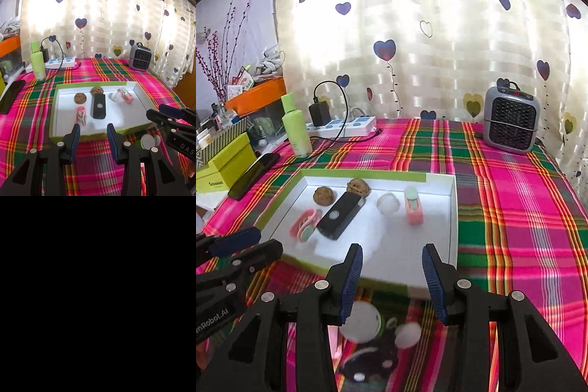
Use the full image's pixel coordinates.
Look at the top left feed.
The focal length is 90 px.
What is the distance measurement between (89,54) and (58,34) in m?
0.226

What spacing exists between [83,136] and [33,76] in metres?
0.352

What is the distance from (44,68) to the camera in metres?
0.292

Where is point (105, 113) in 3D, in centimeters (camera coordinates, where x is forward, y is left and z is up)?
(19.3, -1.6, -3.2)

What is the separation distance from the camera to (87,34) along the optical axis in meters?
0.421

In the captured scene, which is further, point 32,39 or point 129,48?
point 129,48

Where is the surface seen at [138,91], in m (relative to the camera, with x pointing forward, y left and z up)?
(0.268, -0.126, 0.022)

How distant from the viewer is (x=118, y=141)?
3.21 inches

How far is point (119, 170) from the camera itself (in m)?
0.125

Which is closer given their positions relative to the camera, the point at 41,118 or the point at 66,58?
the point at 41,118

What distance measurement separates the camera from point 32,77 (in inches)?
12.51

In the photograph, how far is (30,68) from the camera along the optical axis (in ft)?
1.118

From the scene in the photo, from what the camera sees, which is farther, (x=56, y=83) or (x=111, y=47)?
(x=111, y=47)

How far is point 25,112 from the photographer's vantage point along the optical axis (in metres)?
0.191

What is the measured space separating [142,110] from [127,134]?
0.093 metres

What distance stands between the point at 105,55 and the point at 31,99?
0.475 metres

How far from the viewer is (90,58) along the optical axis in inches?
19.27
